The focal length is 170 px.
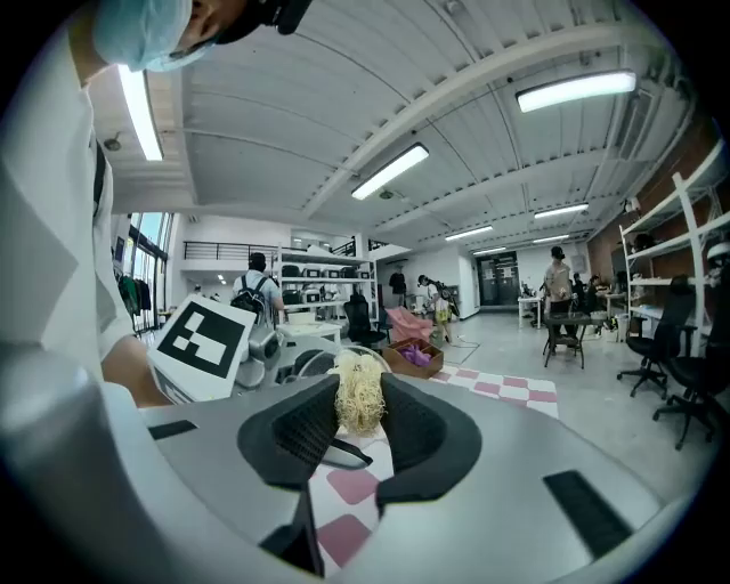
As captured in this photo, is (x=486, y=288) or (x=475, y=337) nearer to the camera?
(x=475, y=337)

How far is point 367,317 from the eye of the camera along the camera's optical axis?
3.15 meters

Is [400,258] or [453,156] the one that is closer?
[453,156]

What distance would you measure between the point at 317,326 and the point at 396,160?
217.7 centimetres

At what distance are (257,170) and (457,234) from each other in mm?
4458

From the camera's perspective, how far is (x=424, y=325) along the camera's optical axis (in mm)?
2855

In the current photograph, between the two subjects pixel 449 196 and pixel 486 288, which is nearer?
pixel 449 196

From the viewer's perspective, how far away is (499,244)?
16.399ft

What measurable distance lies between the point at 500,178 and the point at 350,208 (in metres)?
2.84

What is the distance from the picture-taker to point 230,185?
6.986 ft

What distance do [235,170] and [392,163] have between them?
7.244ft

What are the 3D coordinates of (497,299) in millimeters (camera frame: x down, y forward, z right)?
(367, 5342, 4921)

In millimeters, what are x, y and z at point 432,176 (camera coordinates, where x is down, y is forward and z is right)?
(-1816, 2356, 1117)

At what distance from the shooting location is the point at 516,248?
4777mm

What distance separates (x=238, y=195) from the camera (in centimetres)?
244.2

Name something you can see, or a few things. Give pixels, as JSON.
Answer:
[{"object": "scrubber", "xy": [357, 394]}]

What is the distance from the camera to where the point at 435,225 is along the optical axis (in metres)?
4.15

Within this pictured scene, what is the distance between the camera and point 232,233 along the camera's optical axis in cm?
610.1
